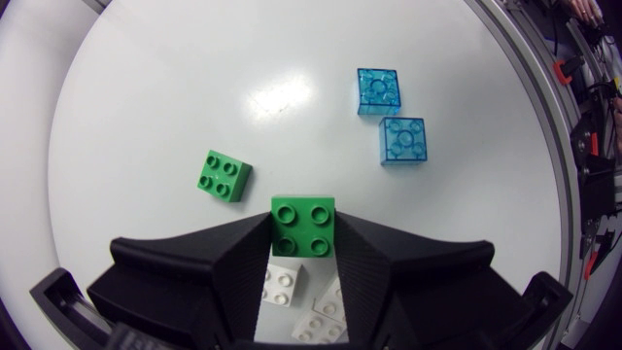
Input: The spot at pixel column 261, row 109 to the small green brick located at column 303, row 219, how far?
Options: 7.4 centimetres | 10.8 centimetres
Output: 10.8 centimetres
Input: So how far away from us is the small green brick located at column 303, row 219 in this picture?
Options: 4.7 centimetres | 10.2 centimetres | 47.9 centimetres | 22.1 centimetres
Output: 10.2 centimetres
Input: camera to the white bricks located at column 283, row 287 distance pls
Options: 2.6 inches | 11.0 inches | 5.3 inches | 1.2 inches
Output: 5.3 inches
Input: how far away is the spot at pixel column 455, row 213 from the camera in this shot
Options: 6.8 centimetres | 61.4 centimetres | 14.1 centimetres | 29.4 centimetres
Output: 14.1 centimetres
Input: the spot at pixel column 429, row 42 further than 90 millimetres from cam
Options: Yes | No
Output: Yes
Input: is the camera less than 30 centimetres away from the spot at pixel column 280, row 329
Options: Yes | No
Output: Yes
